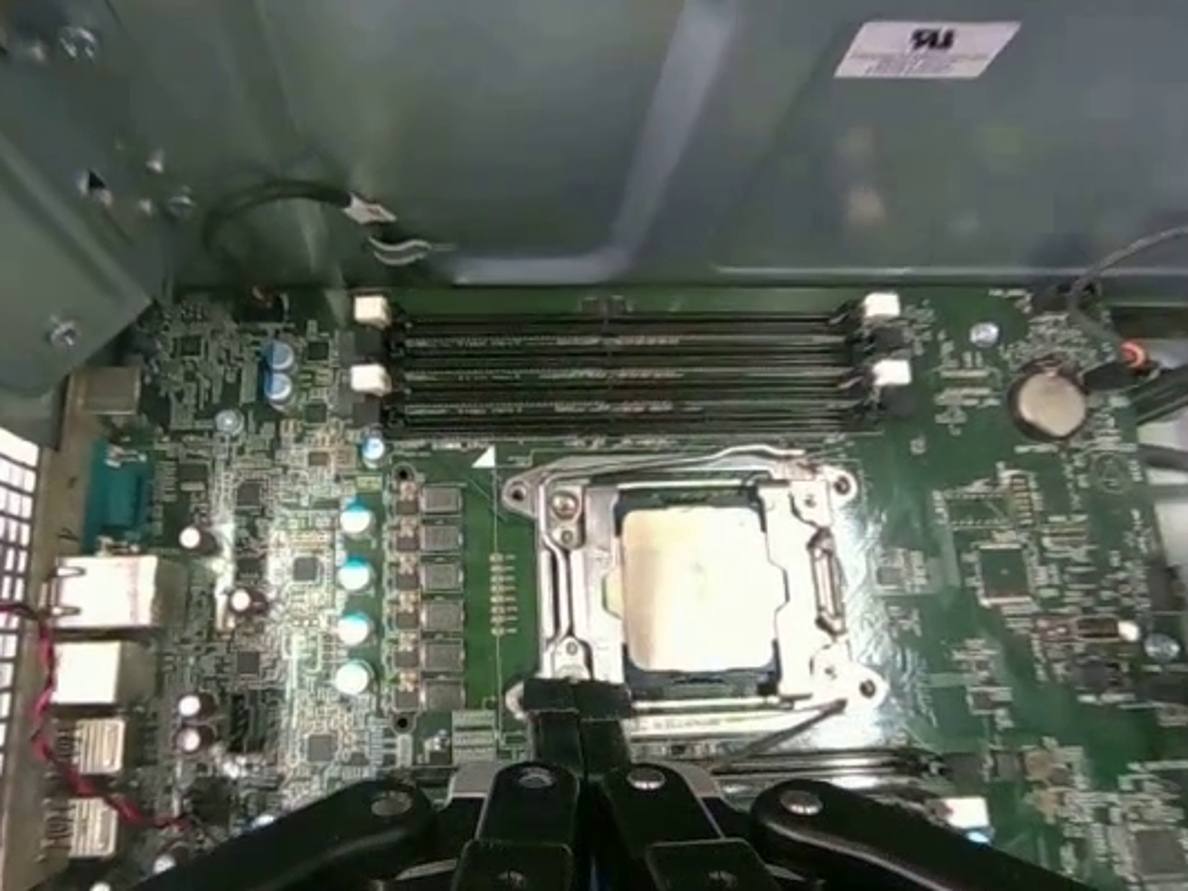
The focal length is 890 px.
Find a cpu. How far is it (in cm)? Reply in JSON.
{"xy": [701, 587], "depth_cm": 24.2}
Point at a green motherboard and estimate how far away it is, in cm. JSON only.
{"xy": [1061, 596], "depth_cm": 25.5}
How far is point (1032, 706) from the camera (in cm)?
24.6
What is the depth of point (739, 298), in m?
0.274
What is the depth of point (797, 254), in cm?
26.2
